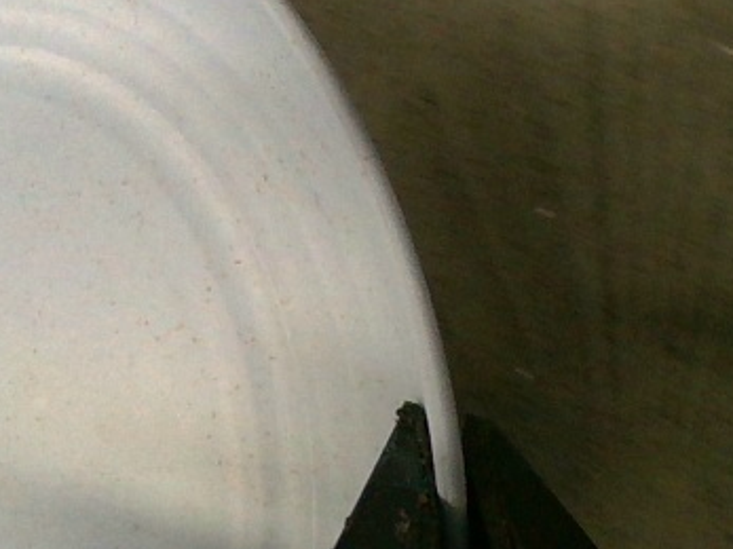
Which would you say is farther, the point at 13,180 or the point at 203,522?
the point at 13,180

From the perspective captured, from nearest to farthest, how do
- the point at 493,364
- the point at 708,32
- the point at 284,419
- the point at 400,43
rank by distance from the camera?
the point at 284,419 → the point at 493,364 → the point at 708,32 → the point at 400,43

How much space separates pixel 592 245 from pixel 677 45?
80 mm

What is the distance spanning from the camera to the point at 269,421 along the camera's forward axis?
0.394ft

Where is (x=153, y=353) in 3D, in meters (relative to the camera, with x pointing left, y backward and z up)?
(0.033, -0.128, -0.012)

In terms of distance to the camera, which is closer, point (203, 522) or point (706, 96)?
point (203, 522)

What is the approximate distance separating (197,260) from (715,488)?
163 millimetres

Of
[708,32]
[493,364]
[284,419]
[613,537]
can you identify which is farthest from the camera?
[708,32]

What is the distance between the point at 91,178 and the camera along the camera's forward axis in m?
0.14

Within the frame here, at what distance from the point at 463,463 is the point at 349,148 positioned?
0.123ft

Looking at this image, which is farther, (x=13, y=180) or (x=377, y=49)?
(x=377, y=49)

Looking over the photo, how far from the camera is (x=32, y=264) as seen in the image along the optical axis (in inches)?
5.50

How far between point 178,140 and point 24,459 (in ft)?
0.19

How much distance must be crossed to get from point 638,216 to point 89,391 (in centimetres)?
18.6

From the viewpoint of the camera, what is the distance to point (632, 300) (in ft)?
0.82

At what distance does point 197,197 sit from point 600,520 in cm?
15.6

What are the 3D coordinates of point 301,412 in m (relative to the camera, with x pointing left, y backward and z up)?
(0.009, -0.118, -0.019)

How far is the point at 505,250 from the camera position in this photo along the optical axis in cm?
27.2

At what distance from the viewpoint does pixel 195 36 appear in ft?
0.40

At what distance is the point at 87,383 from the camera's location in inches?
5.23

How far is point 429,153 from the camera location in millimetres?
296

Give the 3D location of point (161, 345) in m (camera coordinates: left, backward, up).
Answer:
(0.031, -0.128, -0.011)

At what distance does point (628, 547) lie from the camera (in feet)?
0.73
